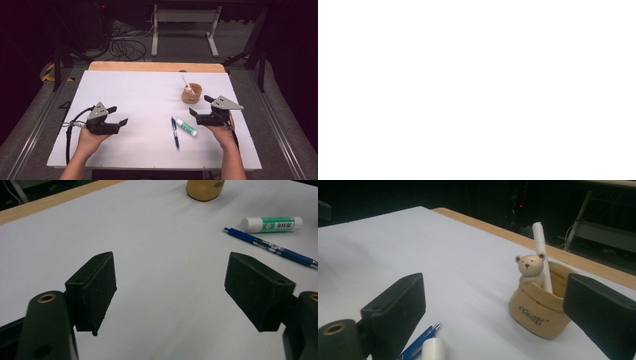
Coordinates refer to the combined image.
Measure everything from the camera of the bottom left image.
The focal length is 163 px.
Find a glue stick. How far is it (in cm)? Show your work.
Location: (272, 223)
Edges: (240, 225), (301, 223)
Span in the image = sqrt((301 - 240)^2 + (225 - 223)^2) = 61 px
Actual span: about 10.0 cm
Depth = focal length * actual span / span in the image = 163 * 10.0 / 61 = 26.7 cm
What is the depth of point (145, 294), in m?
0.200
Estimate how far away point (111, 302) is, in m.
0.191
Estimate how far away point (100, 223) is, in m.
0.295
